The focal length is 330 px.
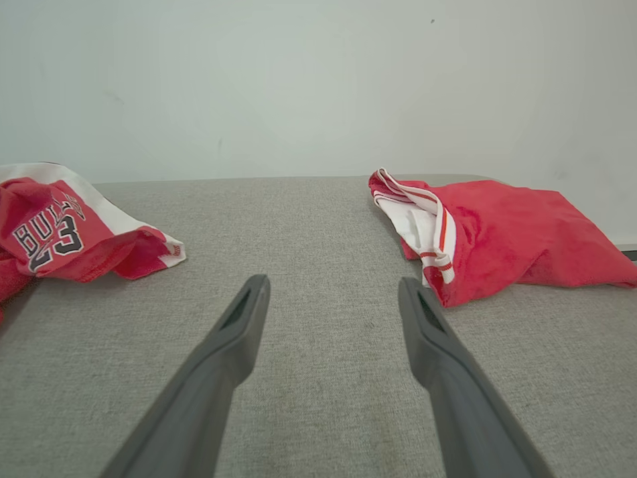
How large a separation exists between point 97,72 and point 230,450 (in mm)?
640

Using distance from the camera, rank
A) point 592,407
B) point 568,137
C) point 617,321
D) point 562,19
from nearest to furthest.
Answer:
point 592,407
point 617,321
point 562,19
point 568,137

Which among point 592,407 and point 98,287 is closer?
point 592,407

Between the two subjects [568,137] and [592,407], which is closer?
[592,407]

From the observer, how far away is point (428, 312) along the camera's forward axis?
0.09 meters

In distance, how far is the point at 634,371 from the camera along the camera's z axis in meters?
0.19

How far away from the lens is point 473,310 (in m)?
0.23

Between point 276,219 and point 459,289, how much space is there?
0.592 feet

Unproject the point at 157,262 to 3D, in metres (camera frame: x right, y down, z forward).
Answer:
(-0.120, 0.018, 0.252)

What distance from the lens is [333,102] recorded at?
0.60 metres

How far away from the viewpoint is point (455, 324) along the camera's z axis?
0.22m

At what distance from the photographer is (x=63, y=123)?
0.59m

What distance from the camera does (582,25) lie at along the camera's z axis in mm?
546

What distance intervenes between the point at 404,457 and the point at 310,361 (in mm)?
69

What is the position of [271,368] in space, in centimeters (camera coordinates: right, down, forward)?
(-2.7, 7.4, 19.0)

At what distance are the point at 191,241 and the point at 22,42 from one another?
0.54 meters

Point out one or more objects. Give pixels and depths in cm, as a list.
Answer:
- garment (10, 246): 22.4 cm

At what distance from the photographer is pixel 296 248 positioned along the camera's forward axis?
28.2 cm
